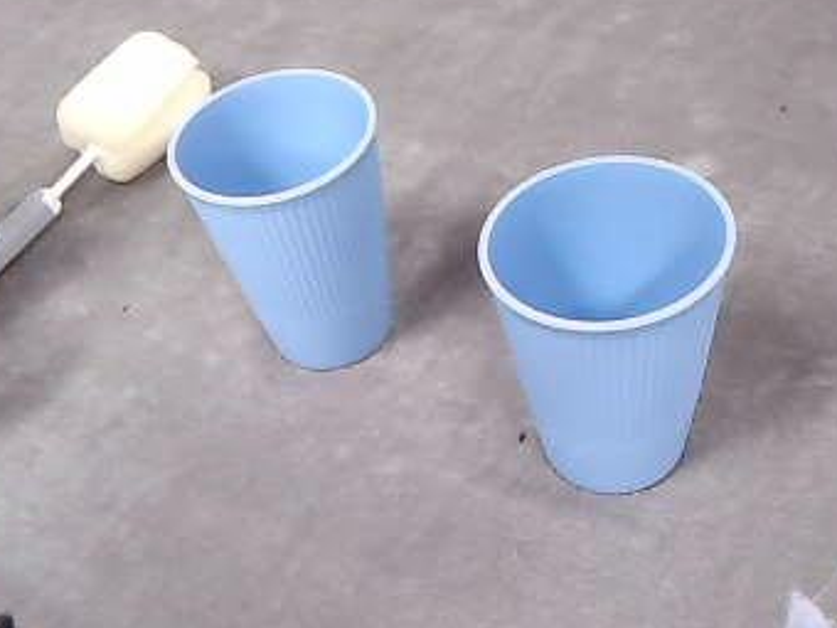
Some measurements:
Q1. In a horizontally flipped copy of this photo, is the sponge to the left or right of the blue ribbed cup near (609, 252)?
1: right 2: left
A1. 1

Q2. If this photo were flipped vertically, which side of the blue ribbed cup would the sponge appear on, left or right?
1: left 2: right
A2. 1

